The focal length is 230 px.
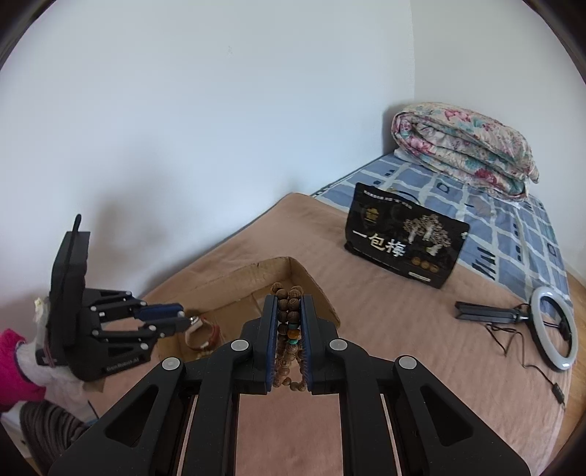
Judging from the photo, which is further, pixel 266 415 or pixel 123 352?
pixel 266 415

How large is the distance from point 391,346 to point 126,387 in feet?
1.510

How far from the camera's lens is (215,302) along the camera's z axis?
37.3 centimetres

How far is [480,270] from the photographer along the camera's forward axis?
402 mm

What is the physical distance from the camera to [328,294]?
1.300 feet

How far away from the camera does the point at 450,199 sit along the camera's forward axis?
64.2 centimetres

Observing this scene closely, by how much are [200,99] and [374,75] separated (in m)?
0.742

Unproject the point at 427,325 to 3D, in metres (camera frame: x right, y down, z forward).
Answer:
(0.244, 0.143, 0.321)

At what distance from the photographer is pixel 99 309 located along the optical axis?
16.6cm

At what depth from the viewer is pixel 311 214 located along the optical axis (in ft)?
1.896

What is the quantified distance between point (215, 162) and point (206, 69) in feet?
0.677

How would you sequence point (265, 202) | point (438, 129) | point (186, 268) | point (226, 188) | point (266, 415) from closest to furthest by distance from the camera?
point (266, 415) < point (186, 268) < point (226, 188) < point (265, 202) < point (438, 129)

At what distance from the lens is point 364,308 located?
0.366 m

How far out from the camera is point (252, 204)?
56.4cm

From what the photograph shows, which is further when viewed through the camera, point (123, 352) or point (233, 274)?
point (233, 274)

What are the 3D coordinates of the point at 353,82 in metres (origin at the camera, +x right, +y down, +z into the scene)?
(0.228, -0.565, 0.617)

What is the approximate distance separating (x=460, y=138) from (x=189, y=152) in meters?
0.986

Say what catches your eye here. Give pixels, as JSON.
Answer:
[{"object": "ring light", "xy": [555, 326]}, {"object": "long brown wooden bead necklace", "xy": [289, 322]}]
